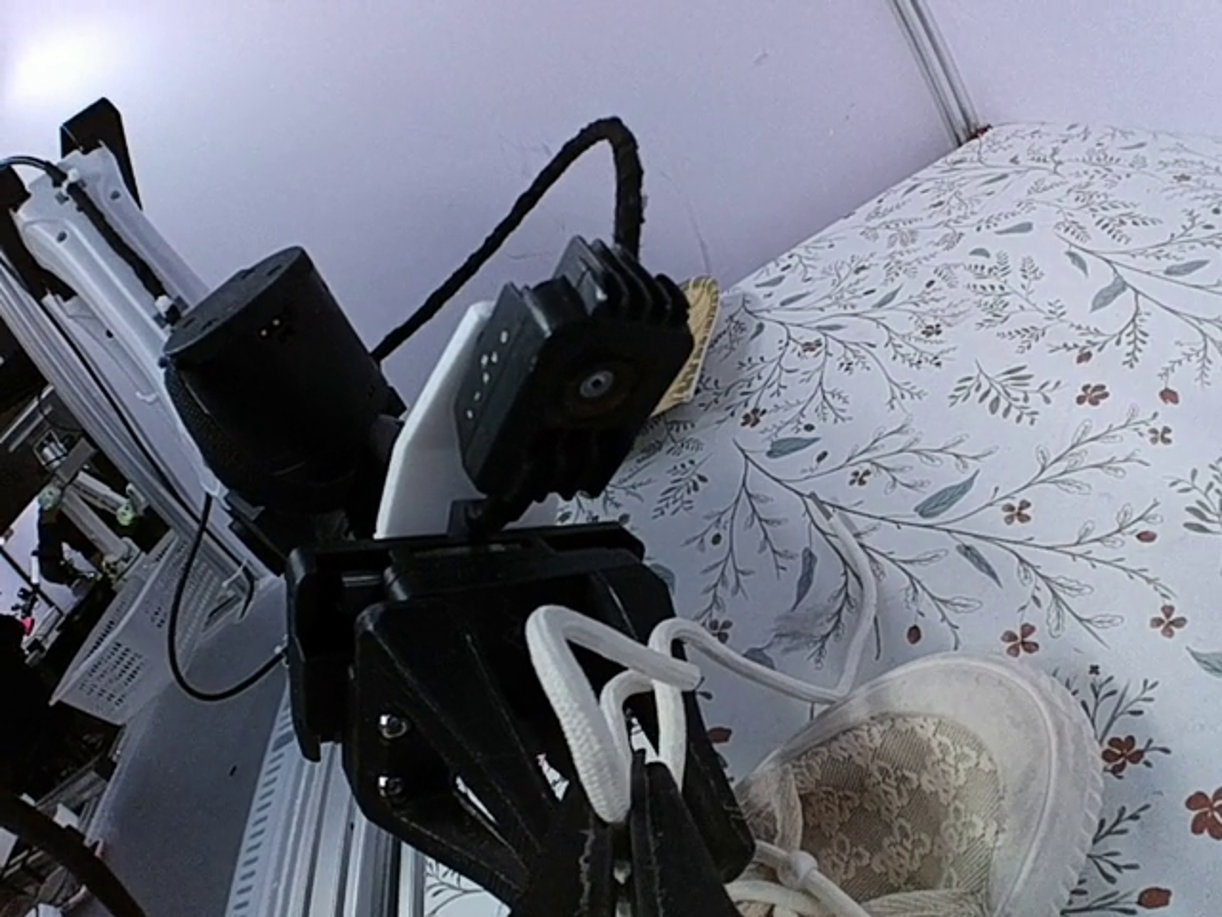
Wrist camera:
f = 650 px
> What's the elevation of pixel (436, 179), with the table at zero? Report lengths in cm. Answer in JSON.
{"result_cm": 23.7}
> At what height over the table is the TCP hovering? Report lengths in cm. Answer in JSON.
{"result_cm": 12.5}
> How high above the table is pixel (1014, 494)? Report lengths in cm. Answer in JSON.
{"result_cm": 0.0}
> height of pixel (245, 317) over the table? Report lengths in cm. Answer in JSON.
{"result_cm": 21.7}
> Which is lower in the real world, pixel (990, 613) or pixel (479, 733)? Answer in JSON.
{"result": "pixel (990, 613)"}
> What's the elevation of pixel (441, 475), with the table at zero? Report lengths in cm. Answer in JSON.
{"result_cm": 15.3}
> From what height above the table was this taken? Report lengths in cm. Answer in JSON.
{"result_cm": 20.5}
